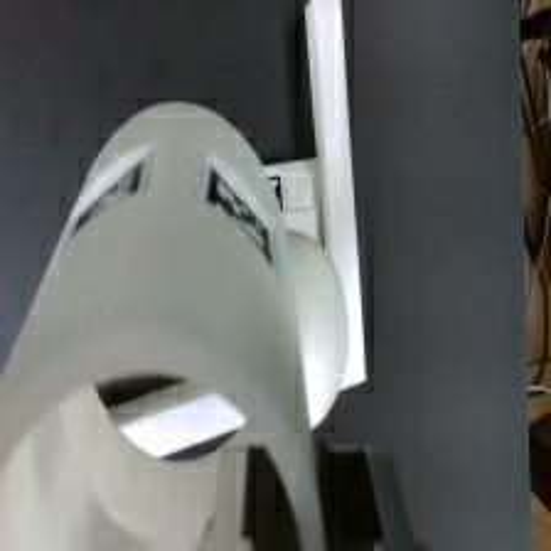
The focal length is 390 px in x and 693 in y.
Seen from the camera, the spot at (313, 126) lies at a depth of thirty-two centimetres.
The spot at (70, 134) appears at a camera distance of thirty centimetres.
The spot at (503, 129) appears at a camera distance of thirty-four centimetres.
